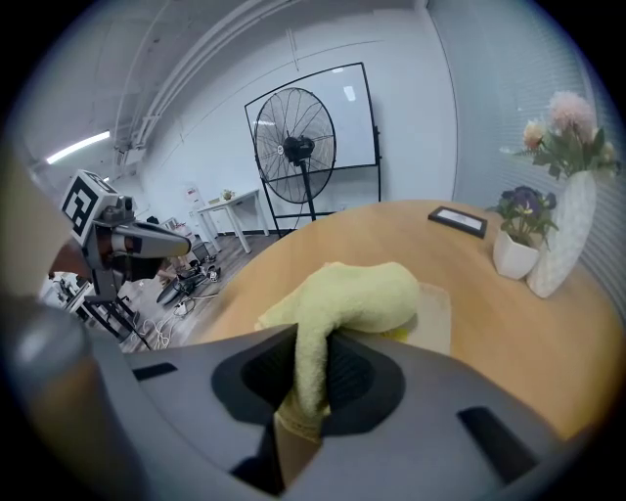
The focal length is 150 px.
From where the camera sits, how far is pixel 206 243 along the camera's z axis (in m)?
2.625

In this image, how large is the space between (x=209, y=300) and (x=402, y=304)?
1713 millimetres

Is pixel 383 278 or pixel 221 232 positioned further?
pixel 221 232

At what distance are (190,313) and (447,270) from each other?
1.874 meters

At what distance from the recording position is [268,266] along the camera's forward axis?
11.72 inches

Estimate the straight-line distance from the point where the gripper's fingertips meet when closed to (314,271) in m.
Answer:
0.155

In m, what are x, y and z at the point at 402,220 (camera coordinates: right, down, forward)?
(0.236, -0.087, 0.361)

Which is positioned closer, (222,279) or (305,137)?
(305,137)

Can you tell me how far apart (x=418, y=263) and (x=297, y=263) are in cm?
22.1

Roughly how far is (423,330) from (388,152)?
1548mm

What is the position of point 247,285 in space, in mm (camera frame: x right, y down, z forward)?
(-128, 62, 263)

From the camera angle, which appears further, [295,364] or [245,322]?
[245,322]

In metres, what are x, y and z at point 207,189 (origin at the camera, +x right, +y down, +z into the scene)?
(-1.973, -1.162, 2.235)

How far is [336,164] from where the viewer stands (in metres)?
1.219

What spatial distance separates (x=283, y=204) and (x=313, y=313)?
1.961m

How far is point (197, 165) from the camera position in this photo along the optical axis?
202.7cm

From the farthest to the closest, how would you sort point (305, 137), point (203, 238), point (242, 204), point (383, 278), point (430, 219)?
point (203, 238) → point (242, 204) → point (305, 137) → point (430, 219) → point (383, 278)

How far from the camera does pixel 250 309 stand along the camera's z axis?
0.214m

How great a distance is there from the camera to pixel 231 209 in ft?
5.341

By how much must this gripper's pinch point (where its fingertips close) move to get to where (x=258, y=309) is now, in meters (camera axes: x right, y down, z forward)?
(-0.081, 0.036, 0.106)

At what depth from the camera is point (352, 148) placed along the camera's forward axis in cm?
109.5

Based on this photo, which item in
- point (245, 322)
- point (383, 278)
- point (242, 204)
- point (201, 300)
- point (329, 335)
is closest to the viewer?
point (329, 335)

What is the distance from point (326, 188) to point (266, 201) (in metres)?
0.911

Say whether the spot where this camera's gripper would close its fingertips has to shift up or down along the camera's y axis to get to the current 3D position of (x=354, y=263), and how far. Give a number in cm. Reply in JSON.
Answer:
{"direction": "up", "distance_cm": 3.3}

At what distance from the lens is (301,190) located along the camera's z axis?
1.250m

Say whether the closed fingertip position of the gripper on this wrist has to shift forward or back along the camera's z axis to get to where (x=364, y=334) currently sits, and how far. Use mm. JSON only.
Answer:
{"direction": "back", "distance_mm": 24}

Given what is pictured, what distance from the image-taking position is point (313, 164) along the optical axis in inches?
41.45
